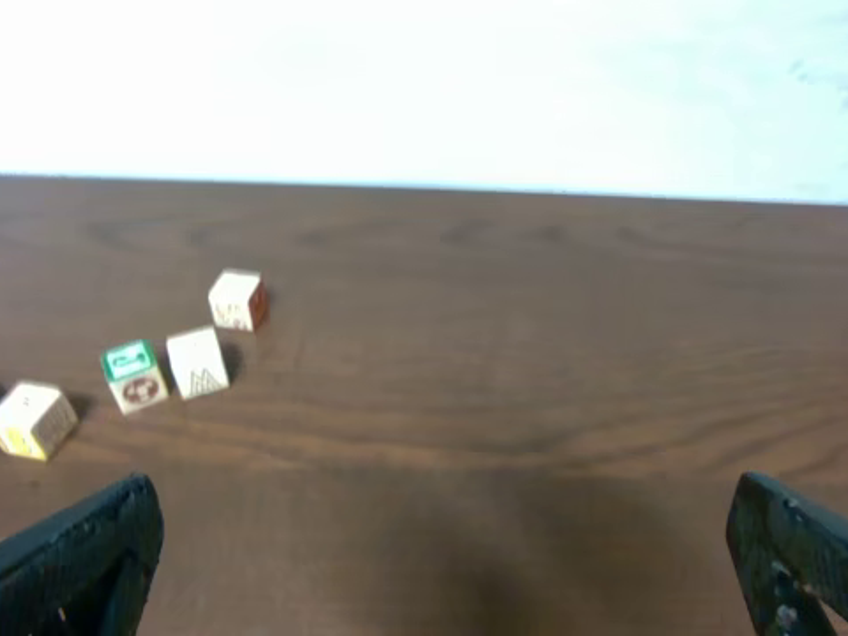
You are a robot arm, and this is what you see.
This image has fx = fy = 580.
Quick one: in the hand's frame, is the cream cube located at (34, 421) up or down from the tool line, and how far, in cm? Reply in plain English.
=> Move the gripper 11.7 cm down.
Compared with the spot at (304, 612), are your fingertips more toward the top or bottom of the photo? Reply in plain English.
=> The fingertips are nearer the top of the photo than the spot at (304, 612).
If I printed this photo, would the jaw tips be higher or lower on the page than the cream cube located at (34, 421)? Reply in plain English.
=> The jaw tips are lower in the photo.
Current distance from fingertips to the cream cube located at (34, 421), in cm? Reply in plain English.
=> That's about 32.2 cm.
